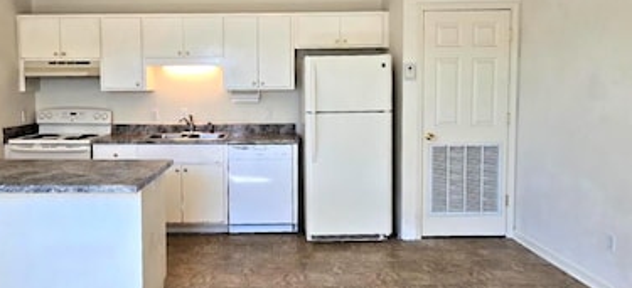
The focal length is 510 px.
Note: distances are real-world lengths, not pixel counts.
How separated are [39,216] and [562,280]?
3.25 meters

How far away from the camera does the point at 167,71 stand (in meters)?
4.83

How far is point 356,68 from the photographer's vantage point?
165 inches

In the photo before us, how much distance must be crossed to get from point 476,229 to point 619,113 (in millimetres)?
1652

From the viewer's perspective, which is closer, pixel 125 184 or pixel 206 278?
pixel 125 184

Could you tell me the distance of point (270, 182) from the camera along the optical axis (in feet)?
14.7

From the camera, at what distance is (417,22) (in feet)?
13.8

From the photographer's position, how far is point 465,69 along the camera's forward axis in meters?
4.30

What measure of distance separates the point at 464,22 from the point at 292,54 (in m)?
1.47

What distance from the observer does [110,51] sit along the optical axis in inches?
174

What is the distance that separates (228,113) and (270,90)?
55 centimetres

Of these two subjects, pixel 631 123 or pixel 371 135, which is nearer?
pixel 631 123

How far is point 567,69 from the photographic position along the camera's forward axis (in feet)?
12.0

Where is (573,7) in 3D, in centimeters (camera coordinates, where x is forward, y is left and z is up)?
(355, -172, 93)

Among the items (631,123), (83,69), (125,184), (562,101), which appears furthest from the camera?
(83,69)

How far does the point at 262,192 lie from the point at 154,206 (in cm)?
168

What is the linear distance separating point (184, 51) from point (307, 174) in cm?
157

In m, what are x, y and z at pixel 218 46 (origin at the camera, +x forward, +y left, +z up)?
(4.50, 0.89, 0.89)

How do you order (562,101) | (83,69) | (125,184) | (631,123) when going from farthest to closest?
1. (83,69)
2. (562,101)
3. (631,123)
4. (125,184)

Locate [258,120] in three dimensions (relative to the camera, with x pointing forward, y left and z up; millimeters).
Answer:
(5001, 577, 238)

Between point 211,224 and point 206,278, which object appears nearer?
point 206,278

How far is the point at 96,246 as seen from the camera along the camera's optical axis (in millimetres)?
2566

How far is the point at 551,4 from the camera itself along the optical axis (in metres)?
3.80
